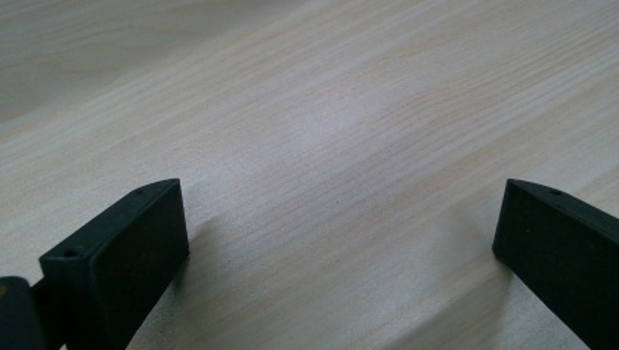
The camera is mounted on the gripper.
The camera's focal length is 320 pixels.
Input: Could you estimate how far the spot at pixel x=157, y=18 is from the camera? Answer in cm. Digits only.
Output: 20.8
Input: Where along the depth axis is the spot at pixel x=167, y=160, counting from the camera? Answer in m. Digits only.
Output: 0.162
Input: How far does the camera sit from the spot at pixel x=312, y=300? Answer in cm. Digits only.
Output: 13.3
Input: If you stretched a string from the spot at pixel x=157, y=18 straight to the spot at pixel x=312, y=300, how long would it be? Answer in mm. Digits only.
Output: 198
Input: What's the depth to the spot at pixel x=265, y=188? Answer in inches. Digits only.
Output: 6.1
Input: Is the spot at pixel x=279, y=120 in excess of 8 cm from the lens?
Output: Yep
